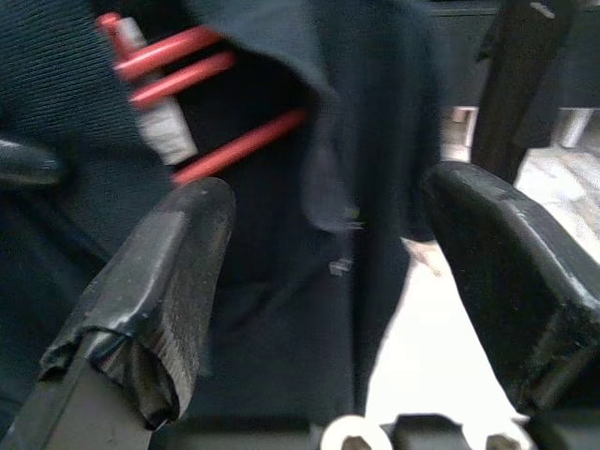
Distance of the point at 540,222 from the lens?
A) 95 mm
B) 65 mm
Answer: B
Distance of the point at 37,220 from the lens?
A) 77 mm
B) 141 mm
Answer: B
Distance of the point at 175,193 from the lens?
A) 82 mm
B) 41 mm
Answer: A
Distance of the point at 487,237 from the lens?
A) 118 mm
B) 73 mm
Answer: B
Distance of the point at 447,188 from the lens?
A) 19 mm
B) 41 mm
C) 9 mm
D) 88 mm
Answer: D
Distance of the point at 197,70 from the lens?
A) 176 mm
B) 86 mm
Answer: A
